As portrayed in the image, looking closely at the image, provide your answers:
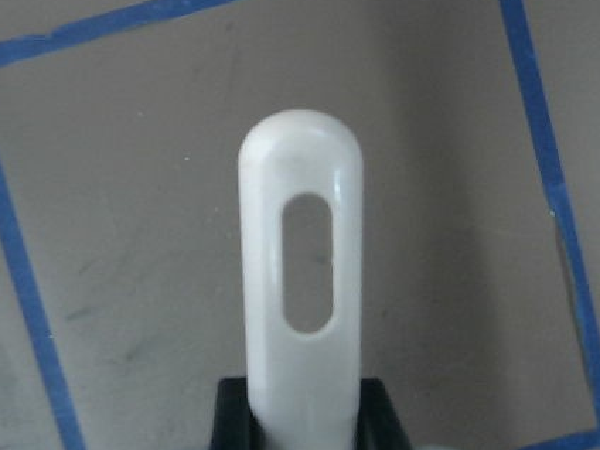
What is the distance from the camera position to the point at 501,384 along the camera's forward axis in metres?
0.31

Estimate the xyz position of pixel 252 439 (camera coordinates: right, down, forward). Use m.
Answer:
(-0.010, 0.047, 0.146)

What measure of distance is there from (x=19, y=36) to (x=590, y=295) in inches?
10.88

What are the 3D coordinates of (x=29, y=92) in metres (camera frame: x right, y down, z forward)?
(-0.117, -0.057, 0.274)

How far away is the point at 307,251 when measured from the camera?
294mm

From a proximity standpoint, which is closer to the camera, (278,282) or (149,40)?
(278,282)

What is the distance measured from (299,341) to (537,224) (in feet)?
0.62

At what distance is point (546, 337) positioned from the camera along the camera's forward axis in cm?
30.8

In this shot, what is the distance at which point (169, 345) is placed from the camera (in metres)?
0.30

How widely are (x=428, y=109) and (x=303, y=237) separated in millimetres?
77

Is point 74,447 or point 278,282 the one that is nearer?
point 278,282

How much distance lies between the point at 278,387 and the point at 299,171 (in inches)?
1.81

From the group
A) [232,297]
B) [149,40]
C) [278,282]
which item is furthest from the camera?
[232,297]

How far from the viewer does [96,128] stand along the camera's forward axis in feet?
0.91

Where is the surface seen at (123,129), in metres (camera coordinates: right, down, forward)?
(-0.077, -0.042, 0.280)

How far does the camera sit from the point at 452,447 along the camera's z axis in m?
0.31

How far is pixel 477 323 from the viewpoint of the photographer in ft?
1.00

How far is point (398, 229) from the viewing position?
0.29 metres

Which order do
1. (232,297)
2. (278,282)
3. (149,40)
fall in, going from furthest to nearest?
(232,297), (149,40), (278,282)

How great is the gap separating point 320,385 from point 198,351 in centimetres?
16.4

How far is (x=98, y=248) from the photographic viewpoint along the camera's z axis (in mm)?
287

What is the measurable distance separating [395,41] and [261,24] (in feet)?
0.19
